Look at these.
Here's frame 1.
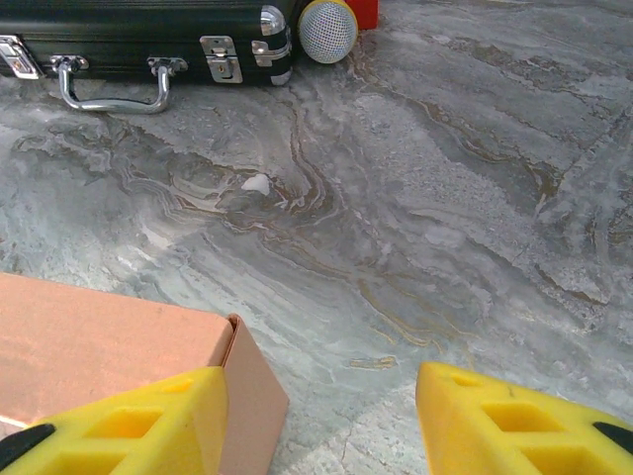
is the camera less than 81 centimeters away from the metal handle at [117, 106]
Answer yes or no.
Yes.
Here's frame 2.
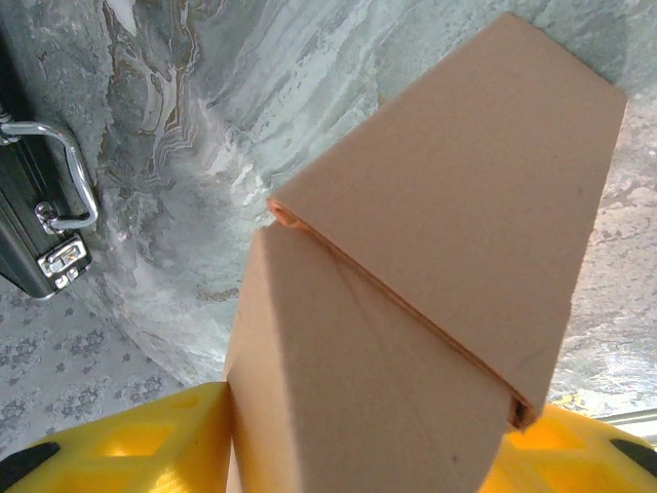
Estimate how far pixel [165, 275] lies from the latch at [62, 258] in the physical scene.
Straight line: 9.7 centimeters.
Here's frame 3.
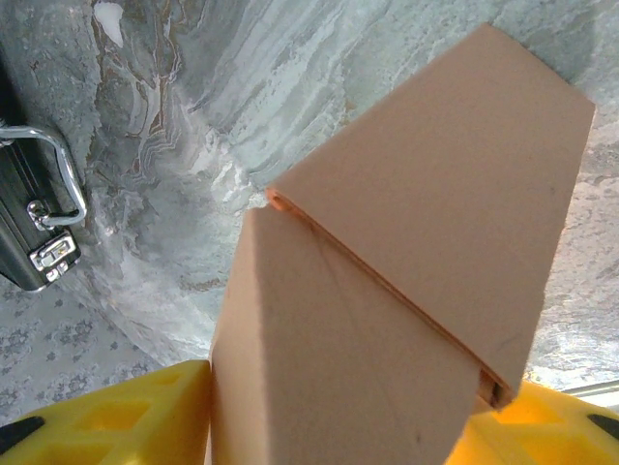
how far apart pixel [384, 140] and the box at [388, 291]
Roughly 3.1 centimeters in a straight line.
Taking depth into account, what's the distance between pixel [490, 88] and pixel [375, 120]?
Roughly 3.8 centimeters.
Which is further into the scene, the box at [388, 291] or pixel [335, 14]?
Pixel [335, 14], I'd say.
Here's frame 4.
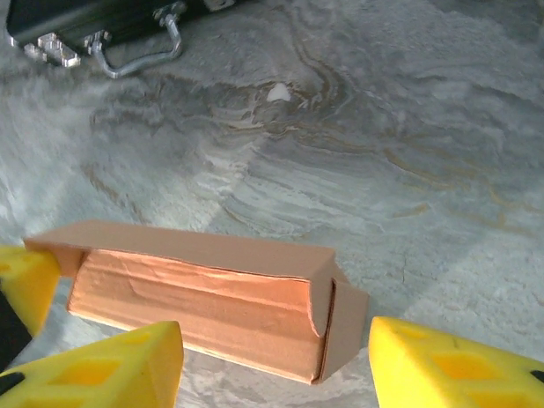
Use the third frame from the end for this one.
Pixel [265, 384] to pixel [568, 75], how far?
approx 10.6 centimeters
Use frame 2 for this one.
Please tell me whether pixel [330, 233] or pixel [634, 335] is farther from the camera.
My answer is pixel [634, 335].
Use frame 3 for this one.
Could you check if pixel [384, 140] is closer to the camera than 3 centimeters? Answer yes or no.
No.
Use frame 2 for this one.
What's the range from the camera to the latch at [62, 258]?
Close to 35.7 centimeters.
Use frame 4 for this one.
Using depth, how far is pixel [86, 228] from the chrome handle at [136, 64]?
Close to 23.6 centimeters.
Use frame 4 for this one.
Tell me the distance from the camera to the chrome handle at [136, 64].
The chrome handle at [136, 64] sits about 36.2 centimeters away.
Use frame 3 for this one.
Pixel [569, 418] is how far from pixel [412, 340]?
Looks like 2.9 centimeters.
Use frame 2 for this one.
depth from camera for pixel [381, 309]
Approximately 6.3 centimeters.
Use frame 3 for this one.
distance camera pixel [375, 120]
7.9 centimeters from the camera.
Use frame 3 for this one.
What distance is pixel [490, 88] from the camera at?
Around 9.5 centimeters.
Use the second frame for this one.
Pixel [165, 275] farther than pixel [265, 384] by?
Just about 29.0 centimeters.
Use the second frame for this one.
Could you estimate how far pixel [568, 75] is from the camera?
10.3 centimeters or so.
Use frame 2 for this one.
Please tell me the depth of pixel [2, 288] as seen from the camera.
The depth is 60.6 centimeters.
